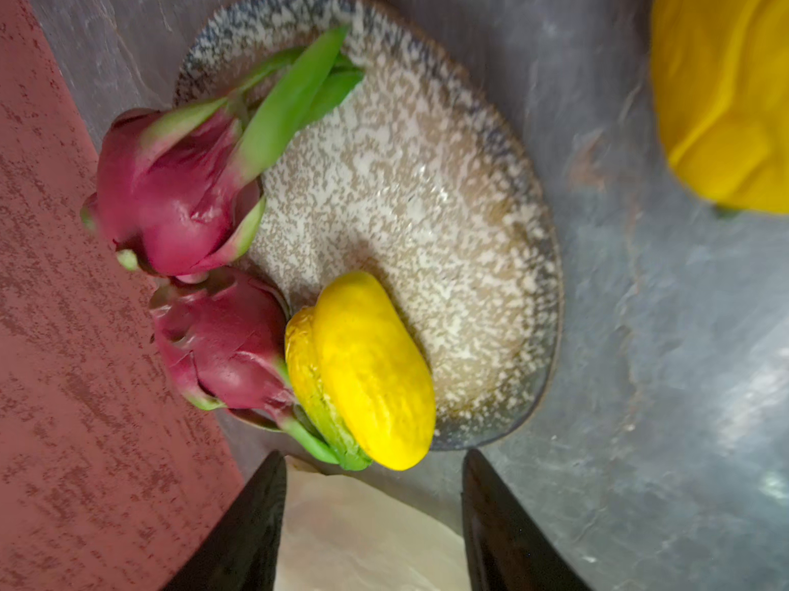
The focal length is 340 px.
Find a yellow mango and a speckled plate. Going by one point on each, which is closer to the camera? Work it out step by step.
Yellow mango: pixel (363, 366), depth ≈ 17.8 cm
Speckled plate: pixel (494, 139), depth ≈ 12.1 cm
Depths: 12.1 < 17.8
Answer: speckled plate
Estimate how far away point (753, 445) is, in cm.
14.2
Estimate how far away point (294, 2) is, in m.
0.139
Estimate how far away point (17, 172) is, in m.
0.341
